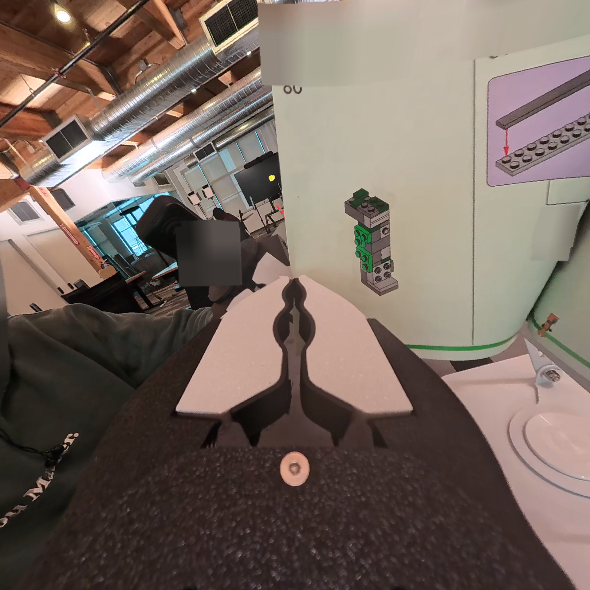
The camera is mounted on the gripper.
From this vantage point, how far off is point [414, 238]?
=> 131 millimetres
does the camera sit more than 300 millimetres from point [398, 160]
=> No
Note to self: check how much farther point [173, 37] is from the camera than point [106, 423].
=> 2594 millimetres
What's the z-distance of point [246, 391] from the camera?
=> 69 millimetres
